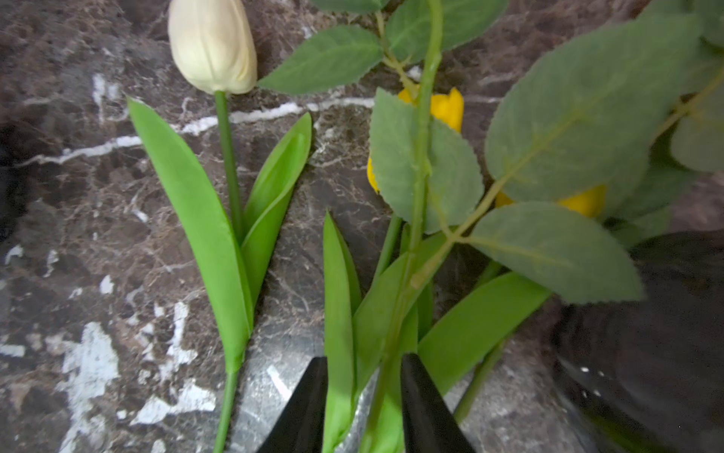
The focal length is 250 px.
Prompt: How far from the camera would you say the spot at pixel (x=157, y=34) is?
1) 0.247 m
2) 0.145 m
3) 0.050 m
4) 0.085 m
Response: 2

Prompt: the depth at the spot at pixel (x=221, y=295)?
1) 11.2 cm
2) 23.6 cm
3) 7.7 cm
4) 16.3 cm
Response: 1

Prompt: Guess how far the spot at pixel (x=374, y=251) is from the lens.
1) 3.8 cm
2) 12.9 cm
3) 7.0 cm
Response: 2

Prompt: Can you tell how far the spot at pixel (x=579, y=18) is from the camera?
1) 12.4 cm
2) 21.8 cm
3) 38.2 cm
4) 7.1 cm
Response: 1

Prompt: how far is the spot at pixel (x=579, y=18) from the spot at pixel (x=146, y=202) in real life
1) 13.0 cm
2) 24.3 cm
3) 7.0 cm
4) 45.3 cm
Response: 2

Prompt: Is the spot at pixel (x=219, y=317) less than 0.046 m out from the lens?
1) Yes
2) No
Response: 2

